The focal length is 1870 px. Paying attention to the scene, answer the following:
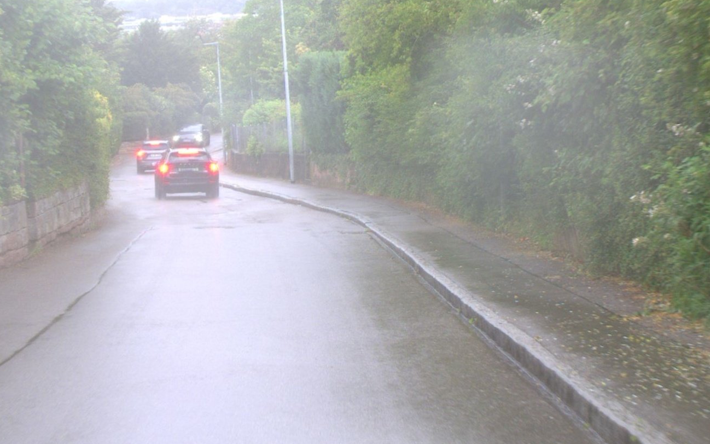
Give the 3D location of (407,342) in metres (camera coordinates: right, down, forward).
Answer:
(0.44, 1.00, 15.69)

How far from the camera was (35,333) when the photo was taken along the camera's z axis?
16.6m

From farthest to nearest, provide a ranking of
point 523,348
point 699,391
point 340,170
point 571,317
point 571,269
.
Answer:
point 340,170, point 571,269, point 571,317, point 523,348, point 699,391

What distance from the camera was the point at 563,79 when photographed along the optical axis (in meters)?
19.6

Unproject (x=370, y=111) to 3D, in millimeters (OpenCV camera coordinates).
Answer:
(357, -2496, 42558)

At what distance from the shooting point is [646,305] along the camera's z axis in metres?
16.5

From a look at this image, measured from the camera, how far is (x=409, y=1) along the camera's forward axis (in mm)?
35947

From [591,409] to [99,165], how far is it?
2312 cm

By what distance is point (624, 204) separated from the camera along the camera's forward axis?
1798 cm

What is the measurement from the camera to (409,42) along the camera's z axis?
35.8 m

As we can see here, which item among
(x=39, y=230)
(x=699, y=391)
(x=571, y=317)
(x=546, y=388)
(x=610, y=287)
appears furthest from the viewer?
(x=39, y=230)

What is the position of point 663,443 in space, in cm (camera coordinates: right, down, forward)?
(151, 108, 925)

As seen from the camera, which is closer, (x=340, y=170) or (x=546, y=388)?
(x=546, y=388)

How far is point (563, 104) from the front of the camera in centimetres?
1920

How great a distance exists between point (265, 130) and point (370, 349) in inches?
2399

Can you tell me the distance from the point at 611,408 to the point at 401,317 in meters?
7.79

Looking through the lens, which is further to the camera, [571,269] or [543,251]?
[543,251]

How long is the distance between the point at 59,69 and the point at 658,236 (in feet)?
40.4

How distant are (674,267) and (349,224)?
22.8 meters

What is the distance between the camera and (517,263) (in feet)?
76.7

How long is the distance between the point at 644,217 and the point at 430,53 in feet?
64.2

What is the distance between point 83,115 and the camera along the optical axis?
3191 centimetres

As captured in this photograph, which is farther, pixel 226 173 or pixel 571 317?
pixel 226 173
